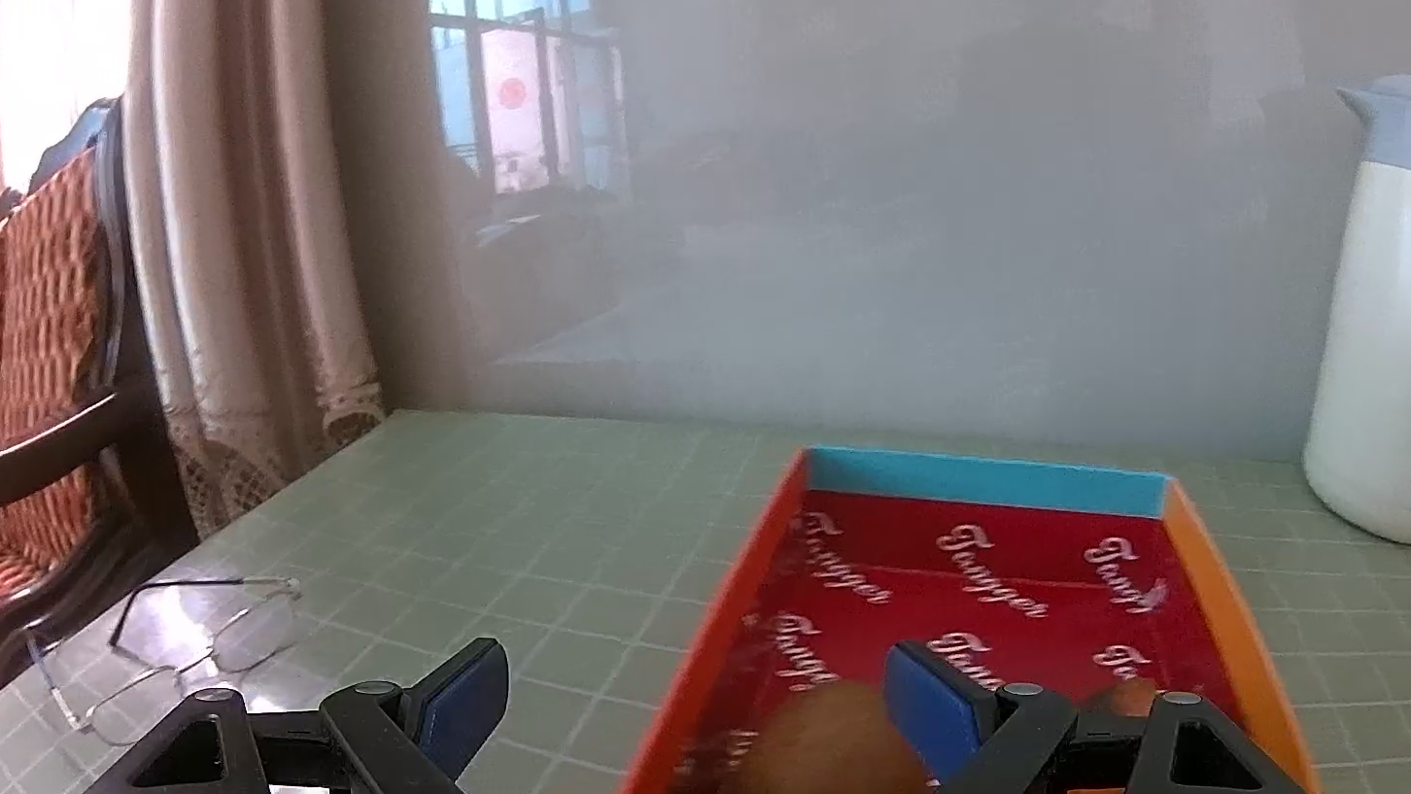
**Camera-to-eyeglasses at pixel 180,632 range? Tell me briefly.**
It's about 29.2 cm away.

